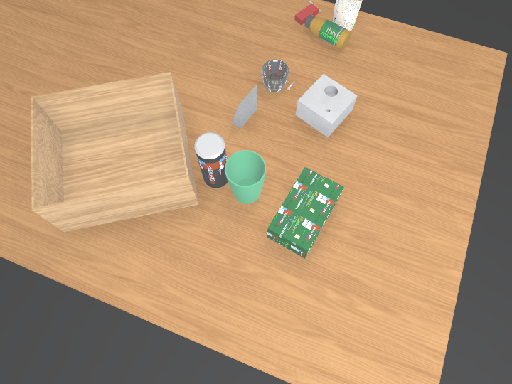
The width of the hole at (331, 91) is 2.8 cm.
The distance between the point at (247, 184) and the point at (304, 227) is 15.7 cm.
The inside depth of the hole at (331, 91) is 2.0 cm.
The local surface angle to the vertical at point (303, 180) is 90 deg.
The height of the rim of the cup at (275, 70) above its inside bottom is 3.9 cm.
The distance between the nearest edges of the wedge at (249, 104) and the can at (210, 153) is 9.6 cm.
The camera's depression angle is 67 deg.
